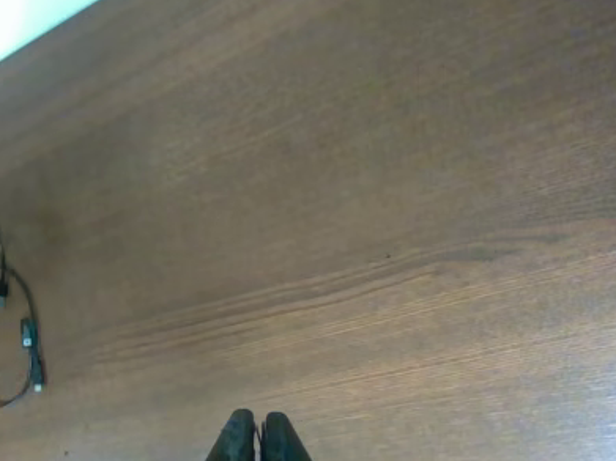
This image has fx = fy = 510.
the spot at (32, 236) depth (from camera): 592 millimetres
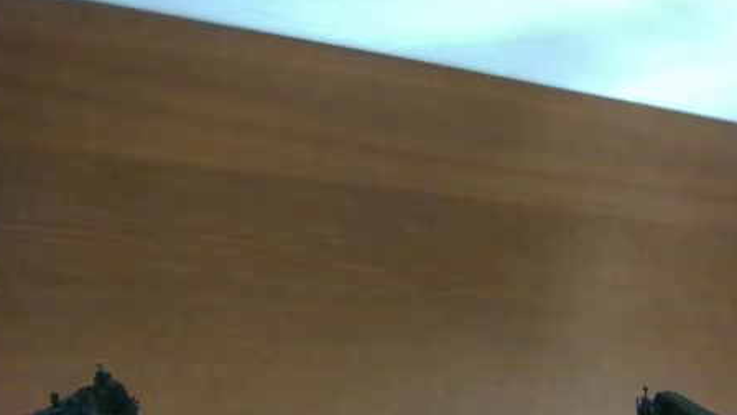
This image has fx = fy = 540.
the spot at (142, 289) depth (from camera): 457 millimetres
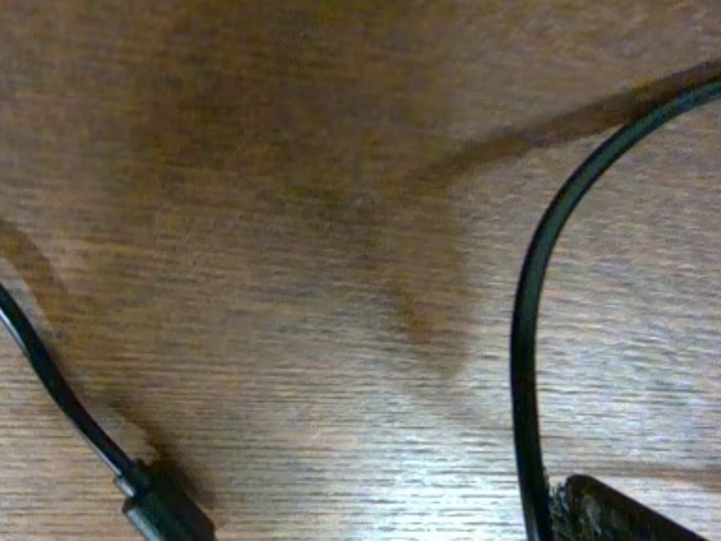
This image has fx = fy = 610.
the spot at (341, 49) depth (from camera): 94 millimetres
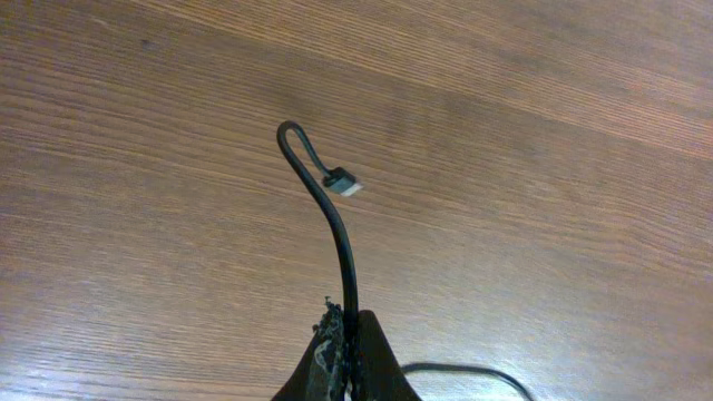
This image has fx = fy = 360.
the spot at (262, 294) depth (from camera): 262 millimetres
